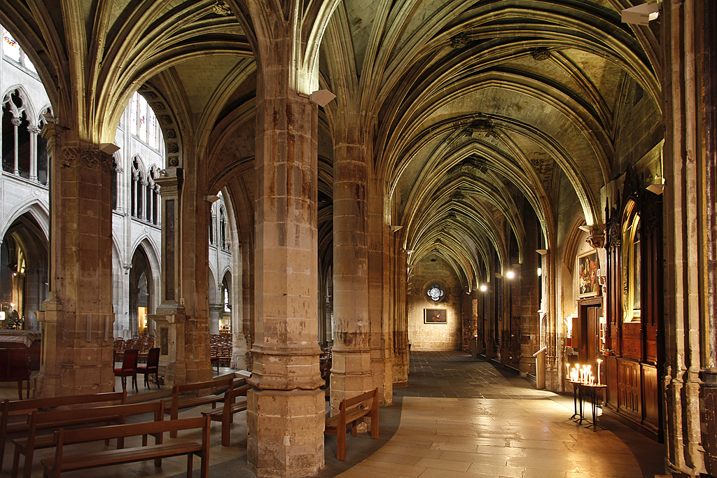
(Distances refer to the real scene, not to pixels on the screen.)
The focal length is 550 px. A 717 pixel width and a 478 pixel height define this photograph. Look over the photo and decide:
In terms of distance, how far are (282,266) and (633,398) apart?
327 inches

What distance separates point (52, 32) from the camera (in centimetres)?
928

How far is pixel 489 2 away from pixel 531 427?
806 centimetres

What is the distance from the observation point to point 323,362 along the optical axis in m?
12.1

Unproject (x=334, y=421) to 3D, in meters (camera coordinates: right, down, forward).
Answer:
(-0.31, 2.32, 7.00)

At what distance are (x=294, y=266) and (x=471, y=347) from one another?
99.8 feet

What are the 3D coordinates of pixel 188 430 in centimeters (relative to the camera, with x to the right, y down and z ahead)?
(-259, 292, 839)

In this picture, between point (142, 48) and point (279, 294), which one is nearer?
point (279, 294)

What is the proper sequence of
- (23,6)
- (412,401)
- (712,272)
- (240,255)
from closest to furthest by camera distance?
(712,272) < (23,6) < (412,401) < (240,255)

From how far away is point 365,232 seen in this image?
9.70 m

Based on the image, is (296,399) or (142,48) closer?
(296,399)

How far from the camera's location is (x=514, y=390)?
15.7 meters

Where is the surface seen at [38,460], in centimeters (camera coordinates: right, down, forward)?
(-363, 252, 625)

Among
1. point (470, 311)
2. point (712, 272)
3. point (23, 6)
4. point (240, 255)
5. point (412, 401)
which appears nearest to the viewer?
point (712, 272)

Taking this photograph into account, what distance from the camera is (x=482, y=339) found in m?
31.6

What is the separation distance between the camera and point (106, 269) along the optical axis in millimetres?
9688

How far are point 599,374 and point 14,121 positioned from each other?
19.0 meters

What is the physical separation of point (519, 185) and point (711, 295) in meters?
13.6

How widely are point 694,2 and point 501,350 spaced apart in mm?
19965

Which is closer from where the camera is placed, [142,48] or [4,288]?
[142,48]

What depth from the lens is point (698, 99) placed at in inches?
228

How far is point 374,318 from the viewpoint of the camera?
37.2 ft

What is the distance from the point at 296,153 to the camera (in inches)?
247
